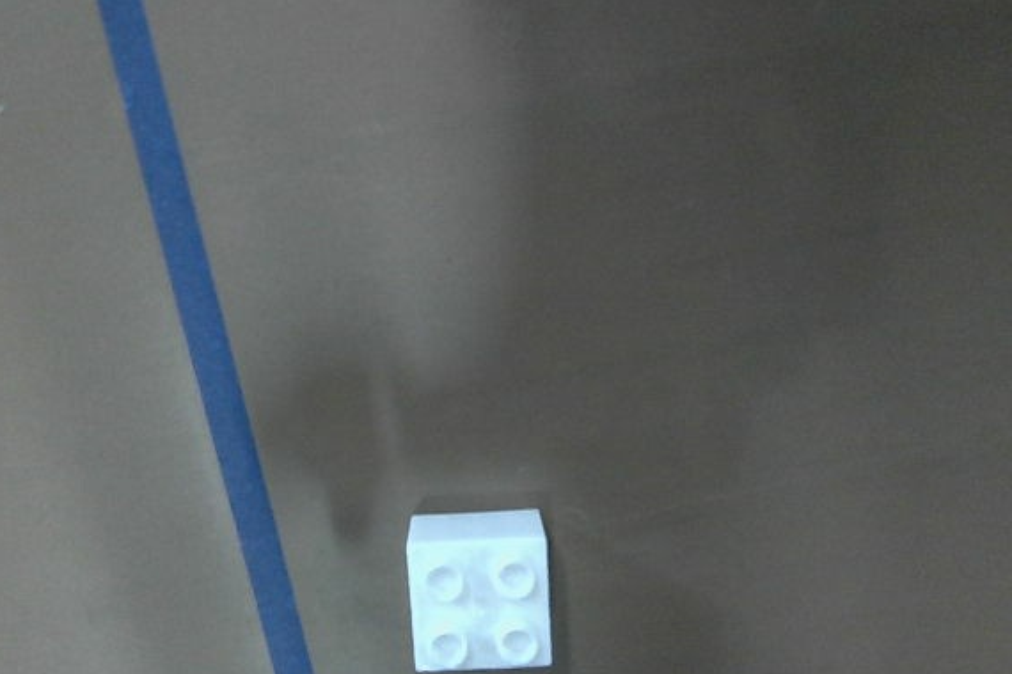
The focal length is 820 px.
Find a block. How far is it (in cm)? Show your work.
Position in the image: (480, 589)
Edges: (476, 511), (482, 668)
Span in the image = sqrt((482 - 476)^2 + (668 - 511)^2) = 157 px
Actual span ≈ 3.6 cm
Depth = focal length * actual span / span in the image = 820 * 3.6 / 157 = 18.8 cm
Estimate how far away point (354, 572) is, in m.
0.208
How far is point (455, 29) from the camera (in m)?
0.181
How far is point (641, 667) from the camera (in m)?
0.212
